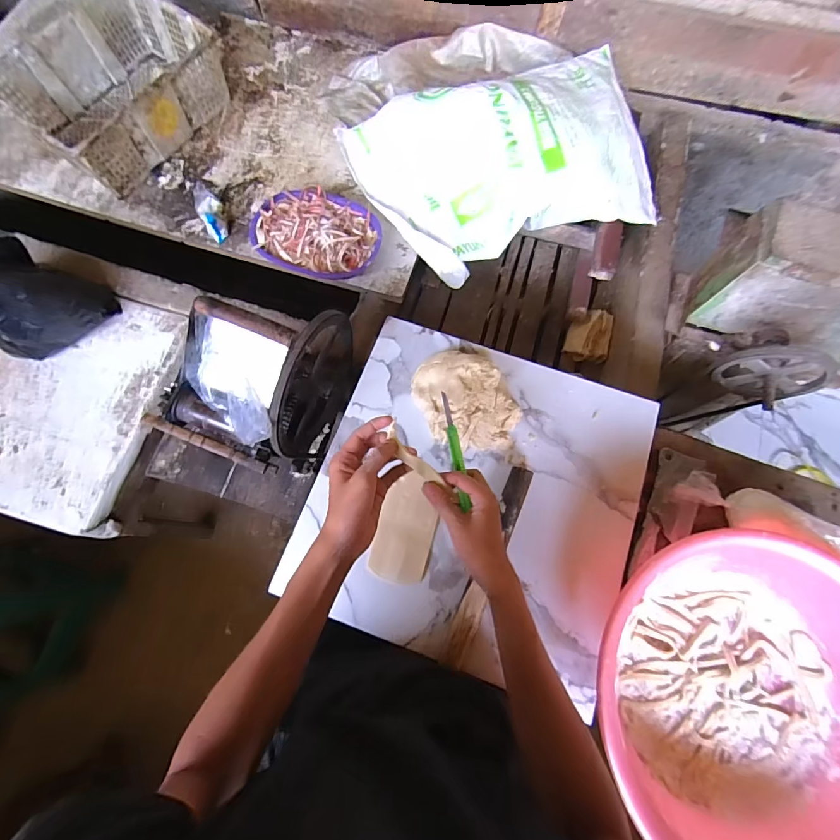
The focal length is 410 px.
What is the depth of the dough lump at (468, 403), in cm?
67.3
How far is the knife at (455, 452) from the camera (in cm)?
51.2
